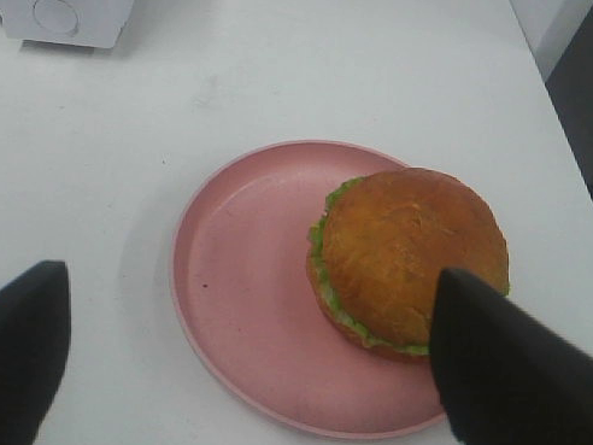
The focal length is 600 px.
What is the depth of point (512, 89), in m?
0.541
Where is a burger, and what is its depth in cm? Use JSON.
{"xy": [407, 250], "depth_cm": 30.6}
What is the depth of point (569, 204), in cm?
45.8
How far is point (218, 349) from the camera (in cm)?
35.6
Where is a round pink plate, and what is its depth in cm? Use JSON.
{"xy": [246, 282], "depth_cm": 38.8}
